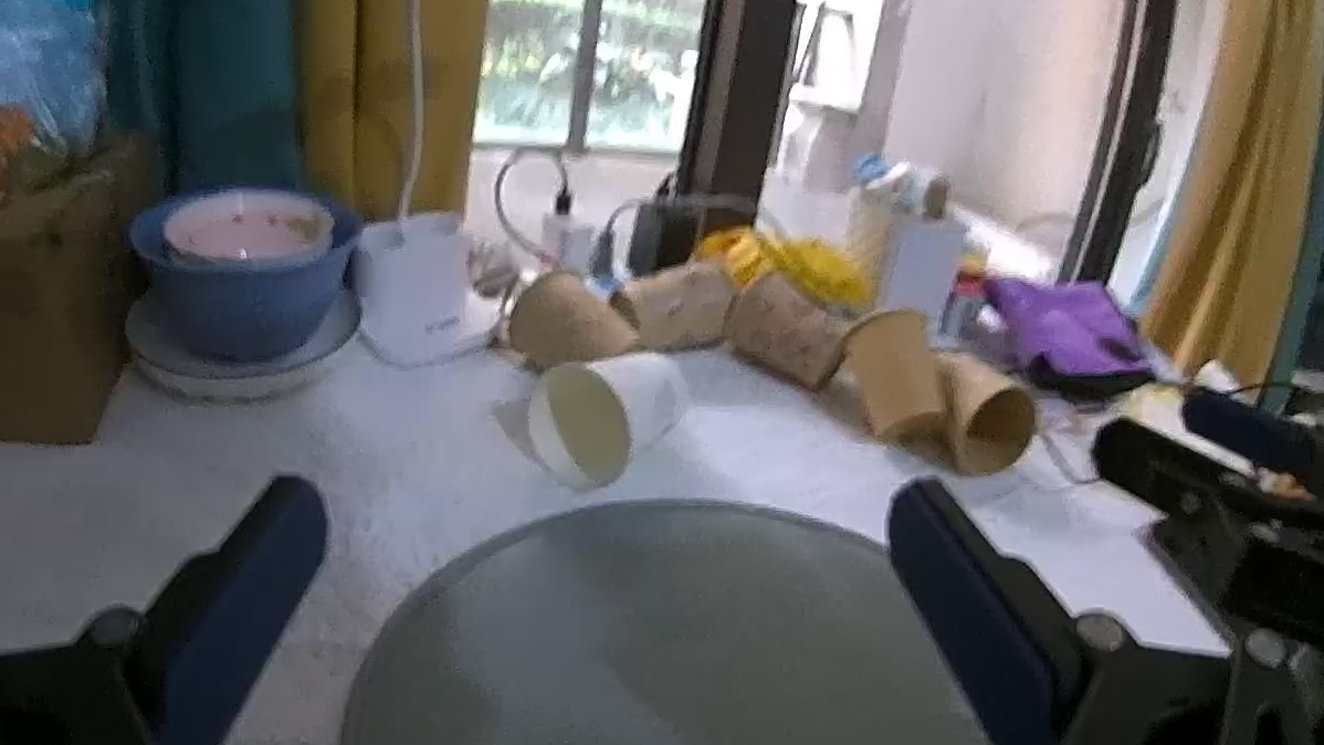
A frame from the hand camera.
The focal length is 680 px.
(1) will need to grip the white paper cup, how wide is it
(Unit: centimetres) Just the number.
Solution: 6.6
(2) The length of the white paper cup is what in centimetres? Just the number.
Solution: 9.5
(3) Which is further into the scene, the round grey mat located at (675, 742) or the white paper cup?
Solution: white paper cup
